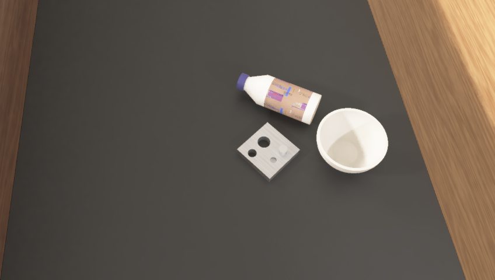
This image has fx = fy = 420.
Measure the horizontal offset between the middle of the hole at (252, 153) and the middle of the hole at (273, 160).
about 0.037 metres
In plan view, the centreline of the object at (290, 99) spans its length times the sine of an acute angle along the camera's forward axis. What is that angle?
about 24°
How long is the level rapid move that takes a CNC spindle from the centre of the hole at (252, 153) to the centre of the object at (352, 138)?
about 0.160 metres
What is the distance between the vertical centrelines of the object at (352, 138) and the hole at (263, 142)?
about 0.141 metres
